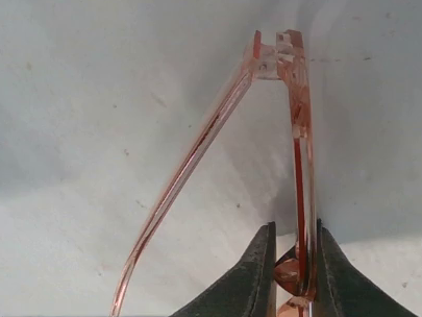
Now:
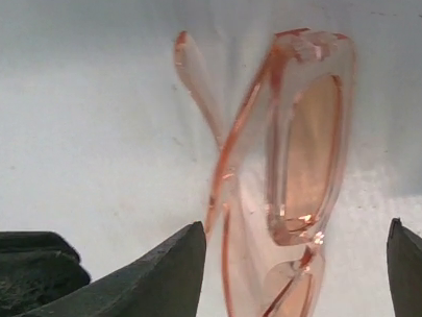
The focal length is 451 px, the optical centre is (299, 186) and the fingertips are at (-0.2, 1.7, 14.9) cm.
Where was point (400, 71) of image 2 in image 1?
[357, 120]
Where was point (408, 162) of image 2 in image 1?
[382, 213]
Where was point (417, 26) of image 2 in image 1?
[364, 69]
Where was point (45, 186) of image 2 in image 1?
[30, 250]
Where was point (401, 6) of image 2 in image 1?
[345, 50]
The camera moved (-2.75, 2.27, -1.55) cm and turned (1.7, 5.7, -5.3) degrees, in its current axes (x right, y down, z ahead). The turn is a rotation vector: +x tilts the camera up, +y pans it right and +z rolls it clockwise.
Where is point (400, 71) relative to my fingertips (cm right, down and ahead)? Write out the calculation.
In image 1: (357, 120)
Lens distortion: small
Corrected for the turn = (357, 120) rotated by (-1.7, -5.7, 5.3) degrees = (317, 138)
Disparity in x = 317 - 400 = -83 px
Pixels from centre = 317 - 299 = 18 px
Depth = (focal length · move right - pixels from centre · move ahead) / disparity = (451 · (-2.75) - 18 · (-1.55)) / (-83) = (-1240.25 - (-27.9)) / (-83) = -1212.35 / (-83) = 14.6 cm
Right of the camera = (x - centre x) · depth / focal length = (400 - 299) · 14.6 / 451 = 3.3 cm
Down from the camera = (y - centre y) · depth / focal length = (71 - 186) · 14.6 / 451 = -3.7 cm
Offset = (right, down, depth) - fingertips = (3.3, -3.7, 14.6) - (-0.2, 1.7, 14.9) = (3.5, -5.4, -0.3) cm
Between the fingers? no
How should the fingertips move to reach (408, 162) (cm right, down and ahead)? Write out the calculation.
In image 1: (382, 213)
Lens distortion: small
Corrected for the turn = (382, 213) rotated by (-1.7, -5.7, 5.3) degrees = (333, 231)
Disparity in x = 333 - 408 = -75 px
Pixels from centre = 333 - 299 = 34 px
Depth = (focal length · move right - pixels from centre · move ahead) / disparity = (451 · (-2.75) - 34 · (-1.55)) / (-75) = (-1240.25 - (-52.7)) / (-75) = -1187.55 / (-75) = 15.8 cm
Right of the camera = (x - centre x) · depth / focal length = (408 - 299) · 15.8 / 451 = 3.8 cm
Down from the camera = (y - centre y) · depth / focal length = (162 - 186) · 15.8 / 451 = -0.8 cm
Offset = (right, down, depth) - fingertips = (3.8, -0.8, 15.8) - (-0.2, 1.7, 14.9) = (4.0, -2.5, 0.9) cm
Between the fingers? no
